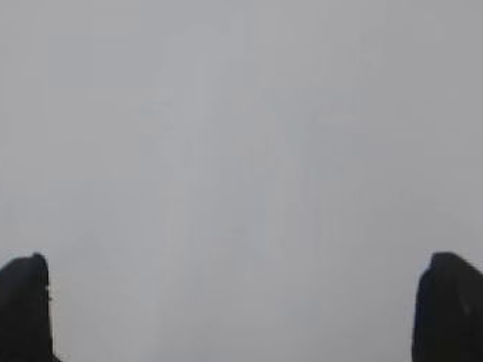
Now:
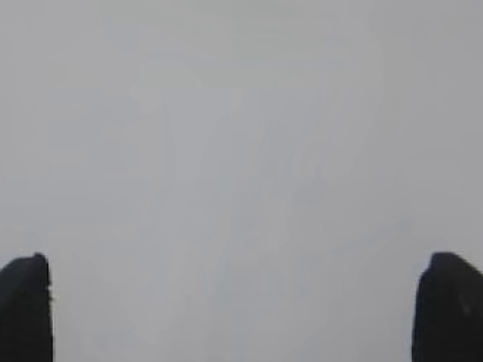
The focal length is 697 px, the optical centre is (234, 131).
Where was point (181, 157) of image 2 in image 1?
[182, 105]
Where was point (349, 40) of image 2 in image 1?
out of view
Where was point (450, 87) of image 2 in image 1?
[465, 32]
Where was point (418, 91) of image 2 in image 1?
[431, 36]
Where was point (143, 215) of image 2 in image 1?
[142, 166]
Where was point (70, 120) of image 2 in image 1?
[68, 65]
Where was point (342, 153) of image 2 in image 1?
[349, 102]
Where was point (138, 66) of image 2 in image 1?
[138, 7]
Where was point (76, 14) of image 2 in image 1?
out of view
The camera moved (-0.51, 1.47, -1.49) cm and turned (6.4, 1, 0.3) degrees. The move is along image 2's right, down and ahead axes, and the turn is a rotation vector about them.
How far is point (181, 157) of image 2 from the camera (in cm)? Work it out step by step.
Same point in image 1: (182, 105)
Lens distortion: small
Corrected for the turn = (182, 105) rotated by (-6.4, -1, -0.3) degrees = (170, 183)
Shift in y = 183 - 157 = 26 px
Pixels from centre = 183 - 131 = 52 px
Depth = (focal length * move down - pixels from centre * move ahead) / shift = (697 * 1.47 - 52 * (-1.49)) / 26 = (1024.59 - (-77.48)) / 26 = 1102.07 / 26 = 42.4 cm
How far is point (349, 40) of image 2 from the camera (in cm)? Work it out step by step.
Same point in image 1: out of view, so can't triangulate
Depth: about 47.3 cm
